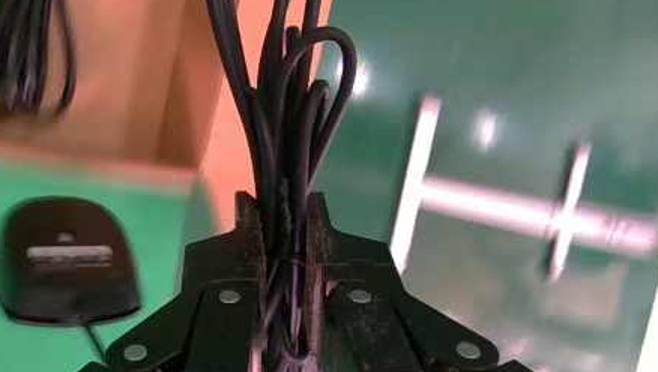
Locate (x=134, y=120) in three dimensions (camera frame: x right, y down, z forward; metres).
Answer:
(-0.127, -0.043, 0.414)

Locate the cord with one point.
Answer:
[33,0]

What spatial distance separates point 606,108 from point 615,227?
188 millimetres

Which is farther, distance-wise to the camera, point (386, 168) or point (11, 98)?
point (386, 168)

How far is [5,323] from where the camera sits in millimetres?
371

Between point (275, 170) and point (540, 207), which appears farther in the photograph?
point (540, 207)

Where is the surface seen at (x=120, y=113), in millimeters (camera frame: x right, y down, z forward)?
(-133, -47, 406)

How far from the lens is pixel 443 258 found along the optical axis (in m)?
0.72

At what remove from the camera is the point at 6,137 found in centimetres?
35.6

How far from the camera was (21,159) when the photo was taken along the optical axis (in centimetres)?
35.8

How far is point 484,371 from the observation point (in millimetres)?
100

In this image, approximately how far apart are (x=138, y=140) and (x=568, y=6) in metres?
0.59

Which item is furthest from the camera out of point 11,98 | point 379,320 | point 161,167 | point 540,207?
point 540,207

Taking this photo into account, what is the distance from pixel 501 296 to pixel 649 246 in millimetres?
428

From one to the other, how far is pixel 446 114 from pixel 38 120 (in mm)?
425

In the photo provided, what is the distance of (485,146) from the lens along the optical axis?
2.424ft

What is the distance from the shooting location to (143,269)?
43.3 centimetres

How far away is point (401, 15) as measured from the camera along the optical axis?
60.7 cm
